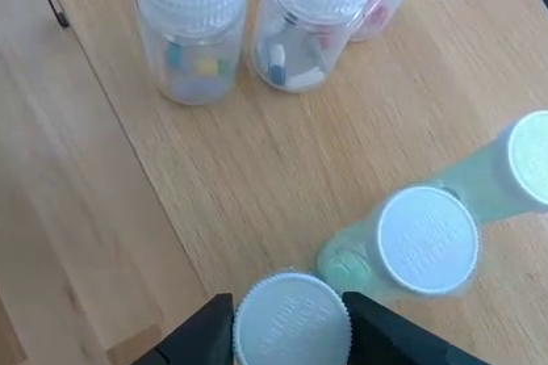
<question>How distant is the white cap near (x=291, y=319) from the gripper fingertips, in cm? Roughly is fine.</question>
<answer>2</answer>
